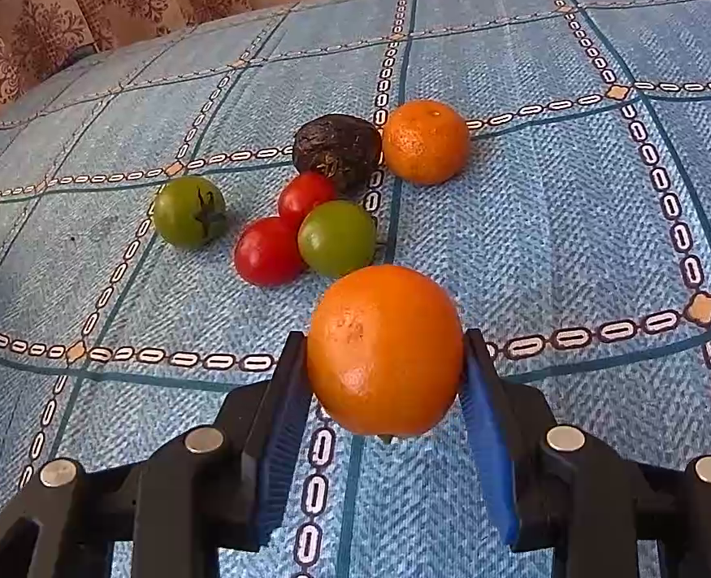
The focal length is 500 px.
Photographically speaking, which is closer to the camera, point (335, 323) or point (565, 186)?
point (335, 323)

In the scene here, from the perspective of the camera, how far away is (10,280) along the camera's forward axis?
0.807ft

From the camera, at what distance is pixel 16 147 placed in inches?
14.62

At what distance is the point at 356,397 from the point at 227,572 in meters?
0.081

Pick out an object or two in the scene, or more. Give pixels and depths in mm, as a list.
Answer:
- dark avocado (338, 150): 206 mm
- green tomato (188, 210): 211 mm
- large orange (384, 348): 104 mm

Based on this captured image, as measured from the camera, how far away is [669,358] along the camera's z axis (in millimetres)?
133

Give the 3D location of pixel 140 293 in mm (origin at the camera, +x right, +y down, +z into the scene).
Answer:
(-101, 4, 221)

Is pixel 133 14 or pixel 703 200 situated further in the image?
pixel 133 14

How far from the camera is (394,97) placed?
26.4 cm

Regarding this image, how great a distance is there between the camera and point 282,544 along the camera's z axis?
135 mm

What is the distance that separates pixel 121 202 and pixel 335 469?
210 mm

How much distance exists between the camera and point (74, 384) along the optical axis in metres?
0.191

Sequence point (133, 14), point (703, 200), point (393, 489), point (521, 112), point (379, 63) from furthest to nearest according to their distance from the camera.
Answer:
point (133, 14), point (379, 63), point (521, 112), point (703, 200), point (393, 489)

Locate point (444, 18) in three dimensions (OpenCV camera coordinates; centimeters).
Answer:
(6.5, -20.1, 33.2)

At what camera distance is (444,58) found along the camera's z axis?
0.284 metres

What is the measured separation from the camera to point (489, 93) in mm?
248

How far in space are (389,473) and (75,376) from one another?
0.142m

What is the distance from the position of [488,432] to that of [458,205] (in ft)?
0.438
